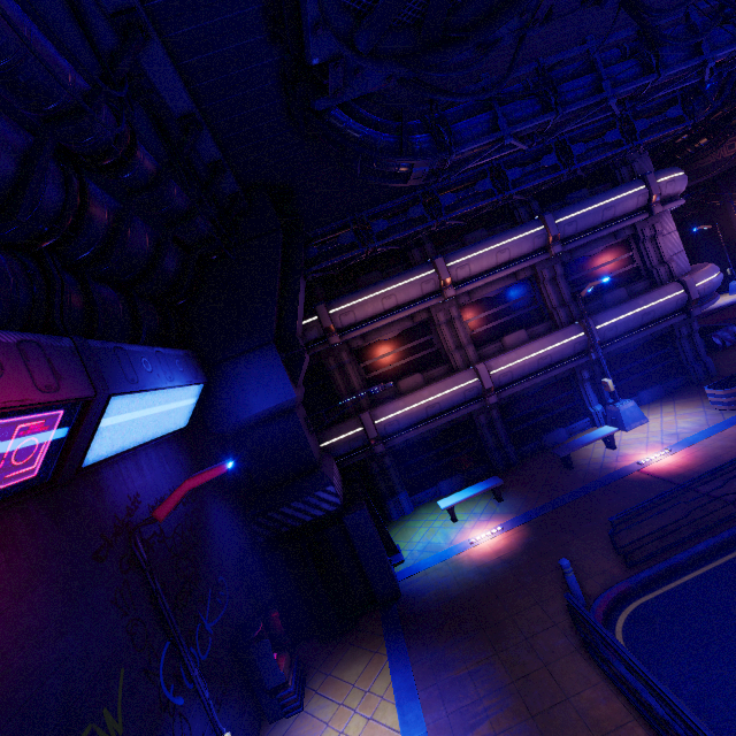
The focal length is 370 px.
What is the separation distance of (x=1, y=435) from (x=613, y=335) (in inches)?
733

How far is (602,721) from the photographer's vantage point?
232 inches

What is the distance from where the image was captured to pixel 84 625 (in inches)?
205

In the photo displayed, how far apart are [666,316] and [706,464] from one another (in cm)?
780

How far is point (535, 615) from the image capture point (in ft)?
27.1

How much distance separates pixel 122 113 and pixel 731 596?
13.1m

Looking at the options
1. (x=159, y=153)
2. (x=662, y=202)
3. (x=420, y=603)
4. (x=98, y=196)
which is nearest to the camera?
(x=98, y=196)

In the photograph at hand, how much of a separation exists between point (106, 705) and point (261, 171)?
11.4m

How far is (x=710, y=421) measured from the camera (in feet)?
42.9

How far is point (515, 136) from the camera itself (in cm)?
823

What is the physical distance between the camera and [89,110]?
3727mm

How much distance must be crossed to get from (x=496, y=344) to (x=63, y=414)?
14.8 m

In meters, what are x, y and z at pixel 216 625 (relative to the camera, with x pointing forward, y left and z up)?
(8.23, 3.38, -5.75)

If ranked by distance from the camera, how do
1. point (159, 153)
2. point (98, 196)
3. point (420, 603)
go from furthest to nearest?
point (420, 603)
point (159, 153)
point (98, 196)

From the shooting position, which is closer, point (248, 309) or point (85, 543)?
point (85, 543)

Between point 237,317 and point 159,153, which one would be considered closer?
point 159,153

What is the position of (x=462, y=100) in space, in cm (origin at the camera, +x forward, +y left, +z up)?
(716, -184, 520)

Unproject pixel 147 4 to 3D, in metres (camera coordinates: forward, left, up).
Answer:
(5.26, 3.15, 5.20)

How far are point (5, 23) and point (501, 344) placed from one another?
1578cm

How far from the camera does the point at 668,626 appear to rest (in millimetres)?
7102

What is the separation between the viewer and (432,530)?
44.0 ft

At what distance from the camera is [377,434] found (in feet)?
47.6

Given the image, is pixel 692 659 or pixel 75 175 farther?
pixel 692 659
